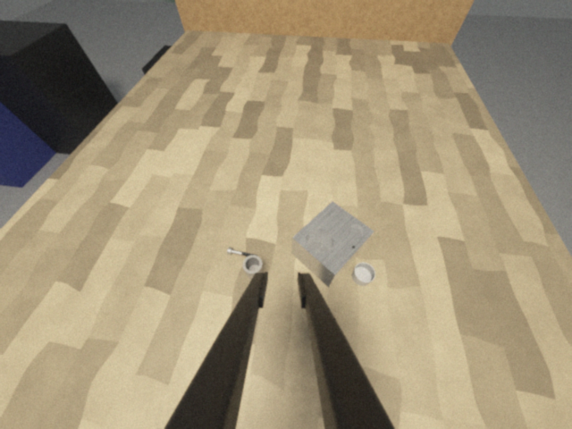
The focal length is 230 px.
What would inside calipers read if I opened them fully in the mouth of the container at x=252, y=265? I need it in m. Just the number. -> 0.024
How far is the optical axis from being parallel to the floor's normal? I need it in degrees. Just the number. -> 33
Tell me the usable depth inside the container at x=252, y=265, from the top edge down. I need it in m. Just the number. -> 0.034
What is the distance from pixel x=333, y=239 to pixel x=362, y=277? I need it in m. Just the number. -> 0.094
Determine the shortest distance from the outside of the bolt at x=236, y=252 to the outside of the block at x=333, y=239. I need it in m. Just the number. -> 0.064
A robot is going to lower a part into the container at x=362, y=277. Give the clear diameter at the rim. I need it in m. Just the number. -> 0.033
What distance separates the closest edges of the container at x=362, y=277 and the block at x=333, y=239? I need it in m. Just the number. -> 0.012
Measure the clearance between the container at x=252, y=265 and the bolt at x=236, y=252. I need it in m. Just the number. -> 0.007
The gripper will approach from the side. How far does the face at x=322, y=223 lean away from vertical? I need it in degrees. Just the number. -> 89
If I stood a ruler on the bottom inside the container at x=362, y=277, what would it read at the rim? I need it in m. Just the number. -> 0.018
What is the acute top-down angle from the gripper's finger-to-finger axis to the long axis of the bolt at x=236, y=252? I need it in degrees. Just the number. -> 13
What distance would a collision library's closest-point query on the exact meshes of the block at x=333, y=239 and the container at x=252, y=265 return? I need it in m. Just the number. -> 0.060
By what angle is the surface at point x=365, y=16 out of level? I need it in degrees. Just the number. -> 90
